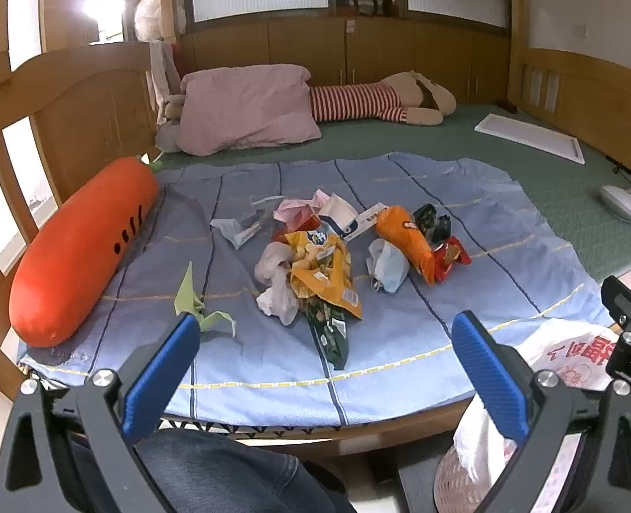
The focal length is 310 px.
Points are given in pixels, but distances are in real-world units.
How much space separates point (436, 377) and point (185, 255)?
17.76 inches

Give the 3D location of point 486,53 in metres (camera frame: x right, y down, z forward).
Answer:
(1.001, -1.163, 1.284)

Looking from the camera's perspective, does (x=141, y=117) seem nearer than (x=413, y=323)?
No

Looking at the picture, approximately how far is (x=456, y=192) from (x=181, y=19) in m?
1.50

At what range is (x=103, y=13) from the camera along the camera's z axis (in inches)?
66.44

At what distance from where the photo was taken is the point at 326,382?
32.9 centimetres

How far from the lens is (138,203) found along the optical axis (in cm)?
53.0

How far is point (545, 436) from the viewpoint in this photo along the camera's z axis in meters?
0.05

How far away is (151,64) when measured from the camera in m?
0.90

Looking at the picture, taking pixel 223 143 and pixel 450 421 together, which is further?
pixel 223 143

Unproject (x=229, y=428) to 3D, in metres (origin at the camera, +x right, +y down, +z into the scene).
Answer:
(-0.099, 0.198, 0.302)

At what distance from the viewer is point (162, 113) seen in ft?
3.40

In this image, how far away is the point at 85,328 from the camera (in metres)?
0.38

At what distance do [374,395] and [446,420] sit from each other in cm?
10.7

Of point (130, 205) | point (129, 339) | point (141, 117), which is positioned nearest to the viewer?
point (129, 339)

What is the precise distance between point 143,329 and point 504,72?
2096mm

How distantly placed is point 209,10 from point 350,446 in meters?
1.77

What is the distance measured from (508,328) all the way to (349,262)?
25.0cm

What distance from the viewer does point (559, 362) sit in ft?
0.90

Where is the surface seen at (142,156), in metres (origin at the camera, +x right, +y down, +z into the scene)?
(-0.629, -0.344, 0.932)

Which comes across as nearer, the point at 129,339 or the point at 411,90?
the point at 129,339

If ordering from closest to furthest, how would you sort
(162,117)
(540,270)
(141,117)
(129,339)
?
1. (129,339)
2. (540,270)
3. (141,117)
4. (162,117)

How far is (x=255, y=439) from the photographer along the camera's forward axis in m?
0.31
